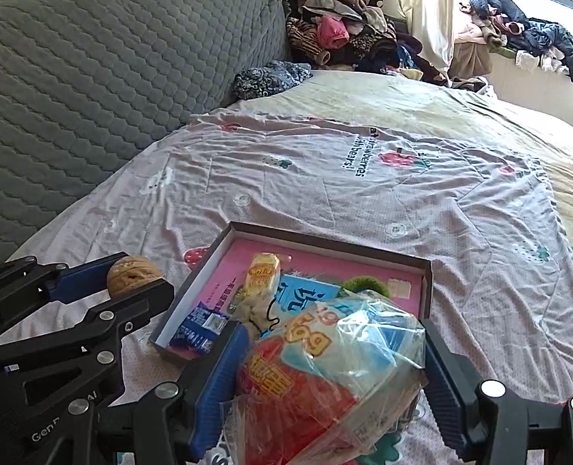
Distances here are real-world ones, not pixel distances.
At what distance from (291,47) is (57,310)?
1.58 meters

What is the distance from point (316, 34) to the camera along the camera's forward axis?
4.713ft

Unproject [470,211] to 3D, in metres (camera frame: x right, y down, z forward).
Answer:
(0.317, -0.038, 0.495)

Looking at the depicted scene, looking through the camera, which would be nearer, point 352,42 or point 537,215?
point 537,215

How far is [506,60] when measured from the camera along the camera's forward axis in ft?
5.78

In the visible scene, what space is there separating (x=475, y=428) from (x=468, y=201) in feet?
1.82

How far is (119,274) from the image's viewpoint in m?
0.16

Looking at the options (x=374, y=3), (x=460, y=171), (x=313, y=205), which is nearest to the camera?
(x=313, y=205)

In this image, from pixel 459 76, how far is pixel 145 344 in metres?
2.44

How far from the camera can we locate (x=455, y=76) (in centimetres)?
189.0

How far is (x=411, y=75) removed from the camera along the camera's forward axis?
1.53m

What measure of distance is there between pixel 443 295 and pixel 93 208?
25.50 inches

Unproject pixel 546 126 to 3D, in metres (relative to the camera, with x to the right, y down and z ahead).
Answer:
(0.994, -0.434, 0.908)

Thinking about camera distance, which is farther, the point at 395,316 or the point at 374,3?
the point at 374,3

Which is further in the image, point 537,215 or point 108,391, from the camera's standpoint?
point 537,215

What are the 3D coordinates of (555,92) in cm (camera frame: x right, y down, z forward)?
(204.8, -114.4, 168.0)

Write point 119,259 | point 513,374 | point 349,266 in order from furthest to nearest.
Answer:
point 349,266 → point 513,374 → point 119,259

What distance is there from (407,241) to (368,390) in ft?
1.35

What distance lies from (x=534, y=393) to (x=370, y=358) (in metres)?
0.34

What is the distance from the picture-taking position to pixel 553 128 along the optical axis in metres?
0.90

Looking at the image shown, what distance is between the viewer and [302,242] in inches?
18.07

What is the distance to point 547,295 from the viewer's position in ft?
1.14

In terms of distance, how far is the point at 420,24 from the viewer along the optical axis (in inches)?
68.04
